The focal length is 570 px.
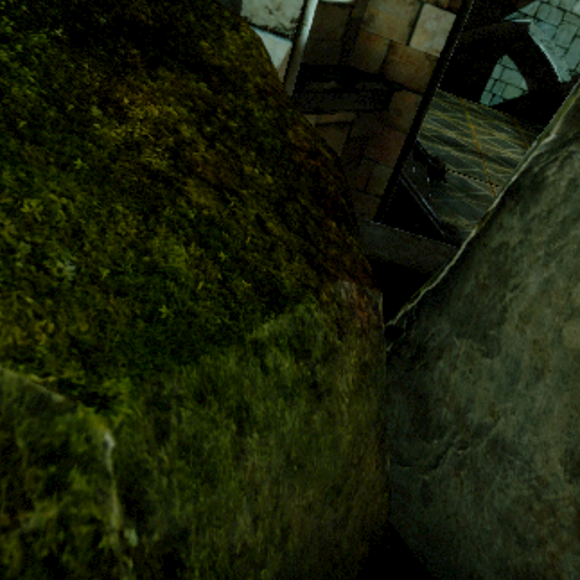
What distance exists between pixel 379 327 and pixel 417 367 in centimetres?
38

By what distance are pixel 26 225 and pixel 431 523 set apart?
56.9 inches

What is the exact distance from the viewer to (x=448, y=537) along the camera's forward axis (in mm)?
1686

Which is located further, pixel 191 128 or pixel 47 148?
pixel 191 128

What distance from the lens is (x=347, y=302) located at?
1406mm

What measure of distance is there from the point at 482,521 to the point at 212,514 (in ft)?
3.01

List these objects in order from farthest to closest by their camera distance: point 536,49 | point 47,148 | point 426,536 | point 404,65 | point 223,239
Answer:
point 536,49 > point 404,65 > point 426,536 > point 223,239 > point 47,148

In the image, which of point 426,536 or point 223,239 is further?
point 426,536

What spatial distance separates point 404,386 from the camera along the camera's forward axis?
192 centimetres

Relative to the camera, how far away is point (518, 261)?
1.38 m

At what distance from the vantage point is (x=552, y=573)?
1.31m

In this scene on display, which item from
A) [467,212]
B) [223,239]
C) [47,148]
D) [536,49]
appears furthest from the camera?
[536,49]

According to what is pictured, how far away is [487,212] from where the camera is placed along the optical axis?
1.48m

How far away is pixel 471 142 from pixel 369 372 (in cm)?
1138

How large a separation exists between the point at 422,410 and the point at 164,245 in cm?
109

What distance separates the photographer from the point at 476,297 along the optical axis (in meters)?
1.54

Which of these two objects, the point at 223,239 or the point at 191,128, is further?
the point at 191,128

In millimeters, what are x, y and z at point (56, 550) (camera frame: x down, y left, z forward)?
(321, 281, 767)

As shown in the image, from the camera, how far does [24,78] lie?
114 centimetres

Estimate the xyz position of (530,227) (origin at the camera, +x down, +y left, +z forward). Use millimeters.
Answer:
(-154, -593, 1337)

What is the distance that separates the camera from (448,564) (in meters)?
1.69

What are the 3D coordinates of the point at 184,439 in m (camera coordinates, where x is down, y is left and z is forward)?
(0.22, 0.15, 0.90)

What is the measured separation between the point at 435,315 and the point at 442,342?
9 centimetres
